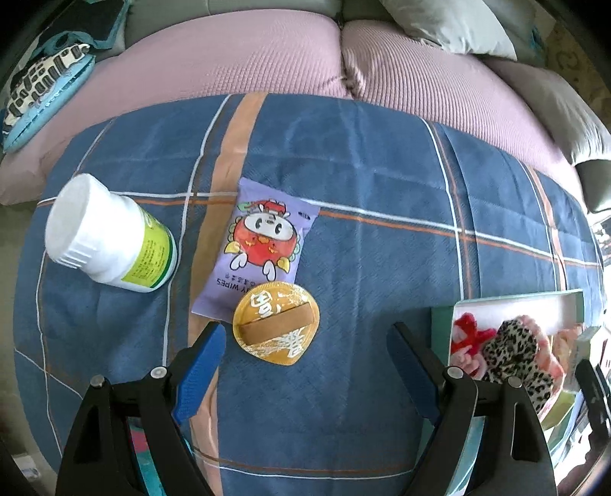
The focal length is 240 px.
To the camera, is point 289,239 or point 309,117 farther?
point 309,117

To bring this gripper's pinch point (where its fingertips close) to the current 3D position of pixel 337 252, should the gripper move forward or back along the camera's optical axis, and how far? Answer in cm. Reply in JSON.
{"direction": "forward", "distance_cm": 3.7}

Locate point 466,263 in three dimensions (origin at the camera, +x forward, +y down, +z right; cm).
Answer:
(17.0, 0.1, 14.2)

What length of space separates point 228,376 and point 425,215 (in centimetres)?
20.0

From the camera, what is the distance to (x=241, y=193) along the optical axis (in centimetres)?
15.5

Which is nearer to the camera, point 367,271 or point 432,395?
point 432,395

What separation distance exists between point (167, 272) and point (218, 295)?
53mm

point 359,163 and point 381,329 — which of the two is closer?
point 381,329

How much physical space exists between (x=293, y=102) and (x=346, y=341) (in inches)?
9.30

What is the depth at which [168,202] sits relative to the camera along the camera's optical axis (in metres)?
0.17

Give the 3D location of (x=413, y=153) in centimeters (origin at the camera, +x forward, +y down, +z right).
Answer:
(19.6, -10.8, 10.9)

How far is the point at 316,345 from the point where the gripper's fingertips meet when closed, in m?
0.03

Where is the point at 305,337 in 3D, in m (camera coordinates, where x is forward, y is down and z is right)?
(0.137, 0.045, 0.001)

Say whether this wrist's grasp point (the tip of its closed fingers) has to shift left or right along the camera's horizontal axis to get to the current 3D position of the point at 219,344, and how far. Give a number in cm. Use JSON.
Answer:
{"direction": "left", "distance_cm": 4.1}

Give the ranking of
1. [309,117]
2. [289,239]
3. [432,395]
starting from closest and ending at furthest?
1. [432,395]
2. [289,239]
3. [309,117]

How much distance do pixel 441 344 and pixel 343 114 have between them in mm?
229

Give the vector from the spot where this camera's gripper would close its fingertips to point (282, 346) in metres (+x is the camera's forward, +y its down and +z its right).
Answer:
(0.001, 0.015, -0.013)

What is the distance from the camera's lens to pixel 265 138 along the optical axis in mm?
189

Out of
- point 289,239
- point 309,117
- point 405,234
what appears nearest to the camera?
point 289,239

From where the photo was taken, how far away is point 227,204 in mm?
172

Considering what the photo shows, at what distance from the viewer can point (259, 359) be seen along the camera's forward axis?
147 mm

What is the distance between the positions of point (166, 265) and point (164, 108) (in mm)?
220

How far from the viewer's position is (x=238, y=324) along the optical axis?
4.96 inches

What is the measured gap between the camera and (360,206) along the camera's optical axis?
177mm

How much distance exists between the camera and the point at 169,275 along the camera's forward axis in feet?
0.52

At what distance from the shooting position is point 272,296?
0.13 metres

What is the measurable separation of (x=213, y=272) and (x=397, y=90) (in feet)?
1.11
